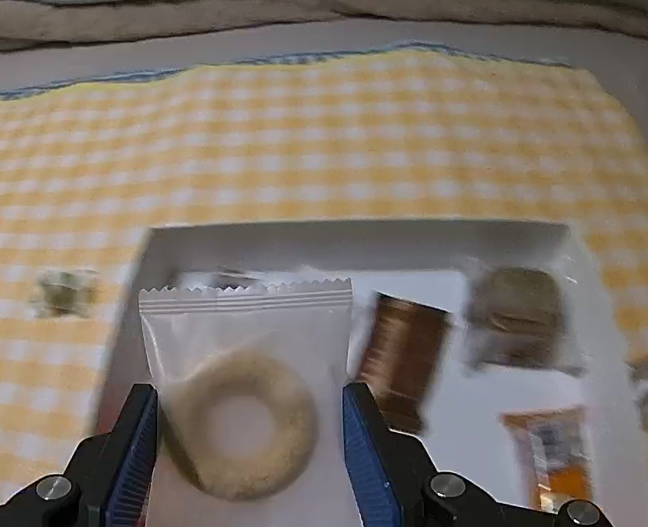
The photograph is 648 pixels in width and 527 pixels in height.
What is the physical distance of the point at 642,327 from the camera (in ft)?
1.02

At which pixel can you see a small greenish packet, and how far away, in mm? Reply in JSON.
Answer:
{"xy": [63, 295], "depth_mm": 346}

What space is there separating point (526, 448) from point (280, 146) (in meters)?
0.33

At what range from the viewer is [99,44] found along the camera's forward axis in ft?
2.16

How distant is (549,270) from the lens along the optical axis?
333 mm

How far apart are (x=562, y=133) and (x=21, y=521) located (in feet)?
1.72

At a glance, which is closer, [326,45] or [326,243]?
[326,243]

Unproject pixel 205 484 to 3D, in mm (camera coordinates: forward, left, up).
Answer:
(100, 26, -51)

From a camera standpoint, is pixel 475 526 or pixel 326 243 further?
pixel 326 243

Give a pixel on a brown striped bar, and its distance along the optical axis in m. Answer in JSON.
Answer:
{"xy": [403, 360], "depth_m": 0.292}

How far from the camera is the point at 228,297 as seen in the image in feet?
0.37

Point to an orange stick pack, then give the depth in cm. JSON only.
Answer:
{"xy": [553, 445], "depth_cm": 23.9}

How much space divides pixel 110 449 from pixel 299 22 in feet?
2.34

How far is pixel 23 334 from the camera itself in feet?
1.06

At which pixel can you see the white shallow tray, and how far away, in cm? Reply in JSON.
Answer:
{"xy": [334, 242], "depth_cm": 33.5}

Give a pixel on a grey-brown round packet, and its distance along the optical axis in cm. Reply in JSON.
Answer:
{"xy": [519, 322], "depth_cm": 28.6}

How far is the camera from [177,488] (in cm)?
9.9

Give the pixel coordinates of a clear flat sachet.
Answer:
(248, 422)

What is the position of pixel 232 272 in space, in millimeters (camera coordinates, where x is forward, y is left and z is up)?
(343, 66, -6)

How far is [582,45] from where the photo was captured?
609 millimetres

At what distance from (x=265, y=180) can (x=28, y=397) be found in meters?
0.27

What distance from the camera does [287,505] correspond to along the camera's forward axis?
99 mm

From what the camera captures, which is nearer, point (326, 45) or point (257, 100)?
point (257, 100)
